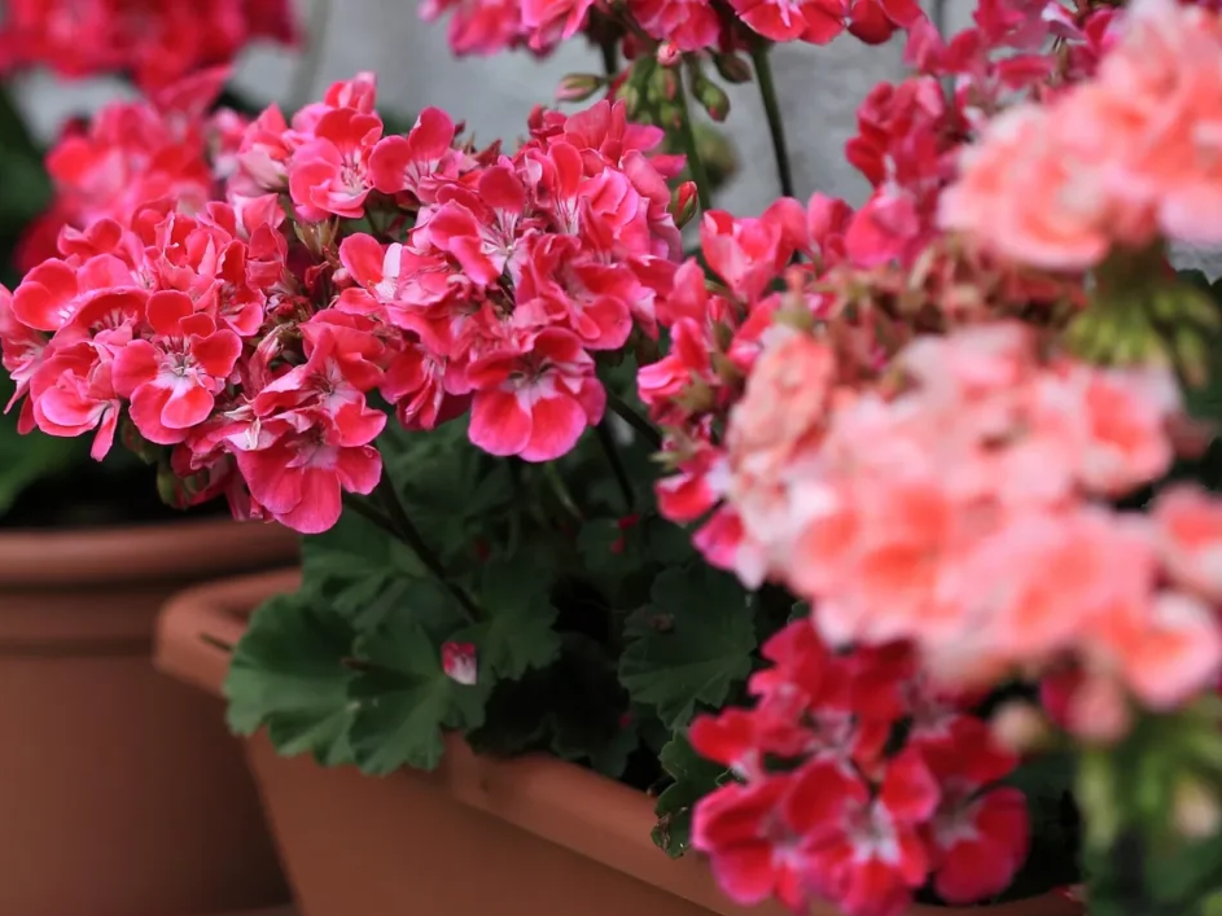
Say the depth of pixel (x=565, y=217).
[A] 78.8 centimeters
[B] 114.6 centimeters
[A] 78.8 centimeters
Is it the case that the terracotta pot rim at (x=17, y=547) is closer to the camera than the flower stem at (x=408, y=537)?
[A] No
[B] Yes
[A] No
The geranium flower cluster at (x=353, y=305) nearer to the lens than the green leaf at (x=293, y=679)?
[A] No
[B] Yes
[B] Yes
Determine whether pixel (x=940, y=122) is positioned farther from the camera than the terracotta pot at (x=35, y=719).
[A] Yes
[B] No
[B] No
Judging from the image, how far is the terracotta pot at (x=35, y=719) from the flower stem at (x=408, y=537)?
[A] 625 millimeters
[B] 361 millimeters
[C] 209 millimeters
[B] 361 millimeters
